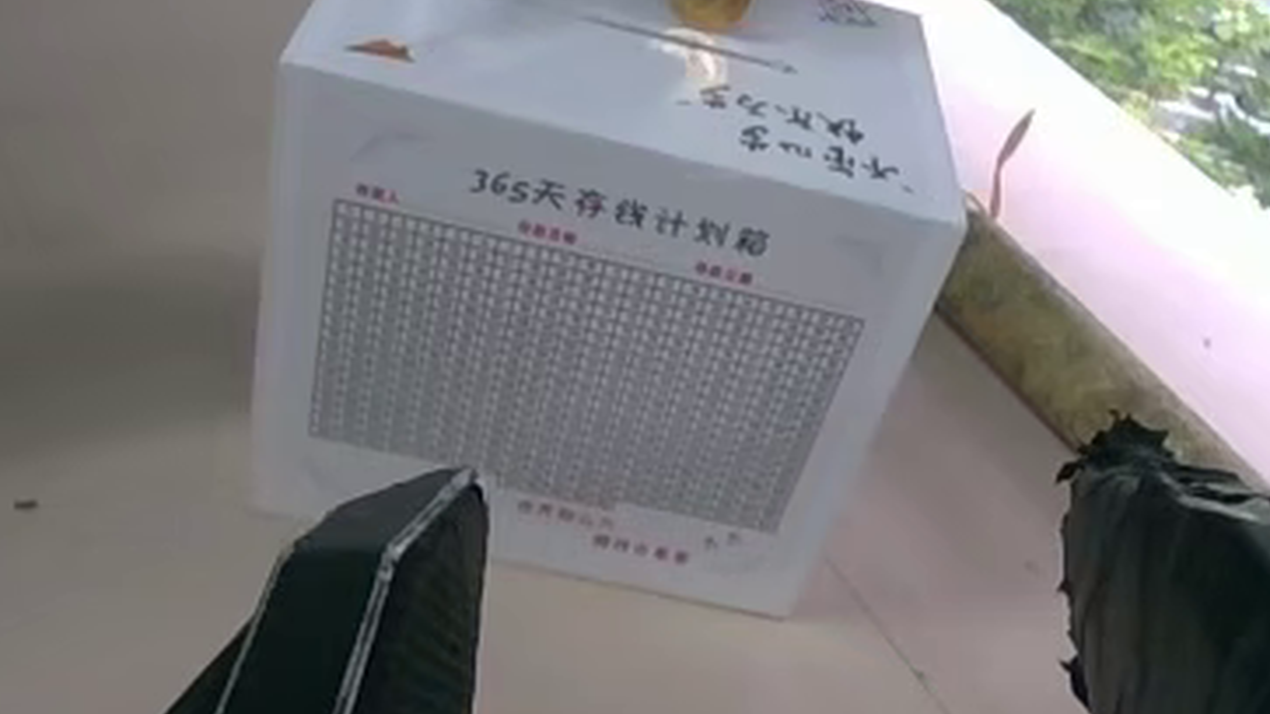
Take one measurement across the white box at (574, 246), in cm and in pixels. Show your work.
Real size ~ 18.6 cm
Endpoints: (275, 183), (925, 321)
Apparent size = sqrt((925 - 275)**2 + (321 - 183)**2) = 664 px
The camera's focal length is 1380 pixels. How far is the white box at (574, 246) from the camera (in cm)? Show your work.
Distance from the camera = focal length * real size / apparent size = 1380 * 18.6 / 664 = 38.7 cm
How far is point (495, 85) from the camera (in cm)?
36.5
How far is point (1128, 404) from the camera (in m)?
0.537
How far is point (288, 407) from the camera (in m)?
0.412
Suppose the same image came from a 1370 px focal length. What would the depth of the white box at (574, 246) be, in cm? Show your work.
Distance from the camera = focal length * real size / apparent size = 1370 * 18.6 / 664 = 38.4 cm
